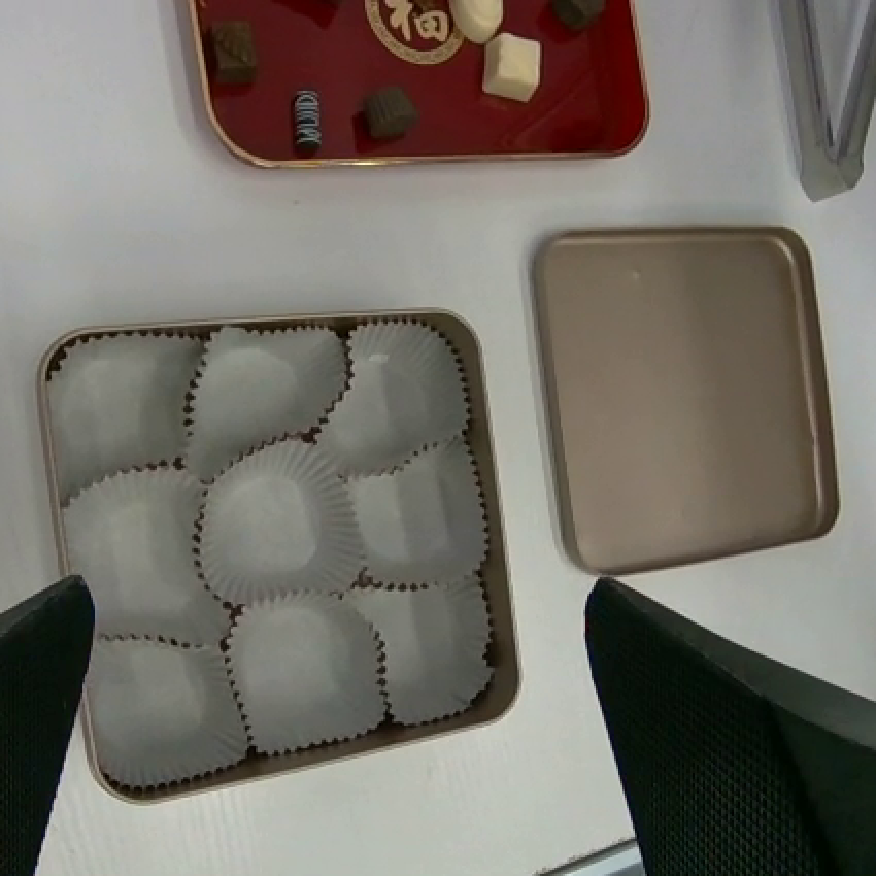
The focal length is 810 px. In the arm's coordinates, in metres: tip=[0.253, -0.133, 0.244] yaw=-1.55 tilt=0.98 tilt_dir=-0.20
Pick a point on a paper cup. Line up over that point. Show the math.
Paper cup: pixel (128, 524)
Spot straight below the gripper: (197, 574)
Error right in the image ≈ -0.028 m
Error up in the image ≈ 0.022 m
Image right, in the arm's axes = (cos(yaw), sin(yaw)) = (cos(-1.55), sin(-1.55)) = (0.021, -1.000)
Image up, in the arm's axes = (-sin(yaw), cos(yaw)) = (1.000, 0.021)
Move = error right × image right + error up × image up = -0.028 × (0.021, -1.000) + 0.022 × (1.000, 0.021) = (0.021, 0.028) m
Goal = tip + move = (0.253, -0.133) + (0.021, 0.028) = (0.274, -0.105) m
Length of the move = √(0.021² + 0.028²) = 0.035 m
Lined up before moving (within 0.02 m)? 0.035 ≥ 0.02, so no
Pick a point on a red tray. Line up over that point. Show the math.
Red tray: pixel (347, 50)
Spot straight below the gripper: (197, 574)
Error right in the image ≈ 0.071 m
Error up in the image ≈ 0.254 m
Image right, in the arm's axes = (cos(yaw), sin(yaw)) = (cos(-1.55), sin(-1.55)) = (0.021, -1.000)
Image up, in the arm's axes = (-sin(yaw), cos(yaw)) = (1.000, 0.021)
Move = error right × image right + error up × image up = 0.071 × (0.021, -1.000) + 0.254 × (1.000, 0.021) = (0.255, -0.066) m
Goal = tip + move = (0.253, -0.133) + (0.255, -0.066) = (0.508, -0.199) m
Length of the move = √(0.255² + (-0.066)²) = 0.263 m
Lined up before moving (within 0.02 m)? 0.263 ≥ 0.02, so no
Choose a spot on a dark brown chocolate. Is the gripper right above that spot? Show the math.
Dark brown chocolate: pixel (388, 112)
Spot straight below the gripper: (197, 574)
Error right in the image ≈ 0.088 m
Error up in the image ≈ 0.217 m
Image right, in the arm's axes = (cos(yaw), sin(yaw)) = (cos(-1.55), sin(-1.55)) = (0.021, -1.000)
Image up, in the arm's axes = (-sin(yaw), cos(yaw)) = (1.000, 0.021)
Move = error right × image right + error up × image up = 0.088 × (0.021, -1.000) + 0.217 × (1.000, 0.021) = (0.219, -0.083) m
Goal = tip + move = (0.253, -0.133) + (0.219, -0.083) = (0.472, -0.216) m
Length of the move = √(0.219² + (-0.083)²) = 0.234 m
Lined up (within 0.02 m)? 0.234 ≥ 0.02, so no
